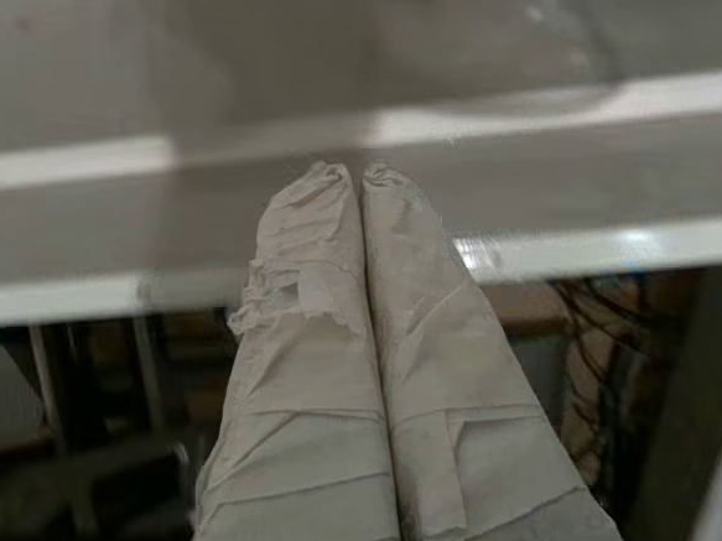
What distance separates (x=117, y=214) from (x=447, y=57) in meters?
0.138

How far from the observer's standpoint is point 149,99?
30.9 centimetres

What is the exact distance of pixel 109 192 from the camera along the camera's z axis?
11.25 inches

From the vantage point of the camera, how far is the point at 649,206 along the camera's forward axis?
0.850 feet

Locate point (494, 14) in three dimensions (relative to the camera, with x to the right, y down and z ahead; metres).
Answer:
(0.053, -0.104, 0.325)

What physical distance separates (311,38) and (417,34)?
4.3 centimetres

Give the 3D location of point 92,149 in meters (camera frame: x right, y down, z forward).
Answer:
(-0.102, -0.046, 0.292)

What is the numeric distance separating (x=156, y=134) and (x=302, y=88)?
0.192 ft

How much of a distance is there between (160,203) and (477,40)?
0.139m

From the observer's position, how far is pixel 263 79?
1.018 feet

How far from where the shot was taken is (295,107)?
295 millimetres

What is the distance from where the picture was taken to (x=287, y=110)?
0.967 ft

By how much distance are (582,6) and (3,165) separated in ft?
0.774

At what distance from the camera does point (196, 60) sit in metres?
0.324

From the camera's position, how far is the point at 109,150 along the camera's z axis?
291 mm

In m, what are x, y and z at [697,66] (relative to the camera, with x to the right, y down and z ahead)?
(0.117, -0.072, 0.287)

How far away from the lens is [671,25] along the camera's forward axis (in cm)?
30.5

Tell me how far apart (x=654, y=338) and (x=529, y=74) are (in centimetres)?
90.4
